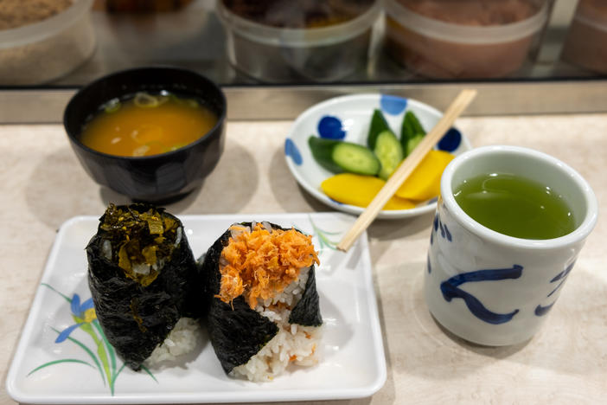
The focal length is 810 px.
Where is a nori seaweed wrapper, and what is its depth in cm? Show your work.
Pixel: (143, 296)
Edges: (138, 204), (138, 369)
Apparent size = 369 - 204 = 165 px
Actual size ≈ 8.0 cm
Distance = focal length * actual size / apparent size = 810 * 8.0 / 165 = 39.3 cm
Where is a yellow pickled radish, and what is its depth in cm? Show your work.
Pixel: (360, 190)
Edges: (322, 183), (414, 204)
Apparent size = sqrt((414 - 322)^2 + (204 - 183)^2) = 94 px
Actual size ≈ 5.7 cm
Distance = focal length * actual size / apparent size = 810 * 5.7 / 94 = 49.1 cm
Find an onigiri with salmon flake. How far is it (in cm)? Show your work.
Pixel: (263, 300)
Edges: (258, 222), (268, 380)
Apparent size = sqrt((268 - 258)^2 + (380 - 222)^2) = 158 px
Actual size ≈ 7.6 cm
Distance = focal length * actual size / apparent size = 810 * 7.6 / 158 = 39.0 cm
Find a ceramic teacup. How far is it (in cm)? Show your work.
Pixel: (500, 262)
Edges: (467, 338), (539, 153)
Apparent size = sqrt((539 - 467)^2 + (338 - 153)^2) = 199 px
Actual size ≈ 9.6 cm
Distance = focal length * actual size / apparent size = 810 * 9.6 / 199 = 39.1 cm
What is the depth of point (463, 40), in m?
0.545
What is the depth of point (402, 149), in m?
0.522
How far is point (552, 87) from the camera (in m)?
0.570
